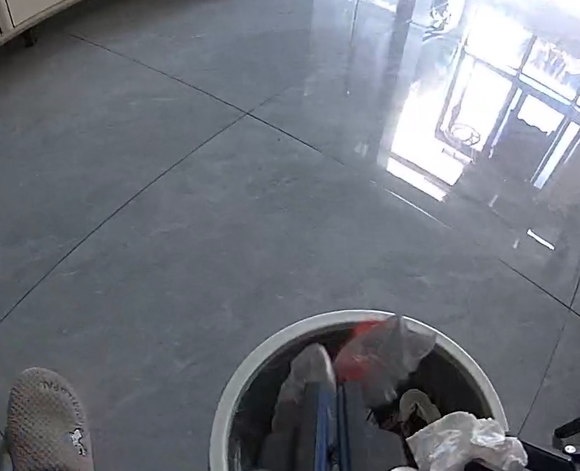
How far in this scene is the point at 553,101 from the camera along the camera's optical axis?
1114 mm

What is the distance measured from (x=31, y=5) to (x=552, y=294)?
1.63 meters

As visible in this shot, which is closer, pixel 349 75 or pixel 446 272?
pixel 446 272

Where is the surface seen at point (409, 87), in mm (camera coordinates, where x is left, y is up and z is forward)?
(-306, 397, 1055)

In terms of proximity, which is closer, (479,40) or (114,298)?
(114,298)

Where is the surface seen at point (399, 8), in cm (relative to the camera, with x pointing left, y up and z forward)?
(-38.4, 86.4, 141.2)

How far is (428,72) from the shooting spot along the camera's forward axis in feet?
3.65

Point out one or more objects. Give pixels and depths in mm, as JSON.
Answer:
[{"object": "white round trash bin", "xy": [226, 413], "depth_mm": 308}]

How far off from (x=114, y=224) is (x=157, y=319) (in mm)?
222

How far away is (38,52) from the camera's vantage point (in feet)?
3.91

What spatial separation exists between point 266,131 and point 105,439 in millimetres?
671

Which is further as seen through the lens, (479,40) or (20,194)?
(479,40)

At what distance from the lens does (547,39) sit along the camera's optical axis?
1453 millimetres

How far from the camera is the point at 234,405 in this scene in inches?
12.33

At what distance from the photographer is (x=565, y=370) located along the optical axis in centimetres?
58.6

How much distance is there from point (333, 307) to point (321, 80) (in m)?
0.64

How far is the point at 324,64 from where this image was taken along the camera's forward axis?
1.09 m

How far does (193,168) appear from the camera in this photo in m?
0.83
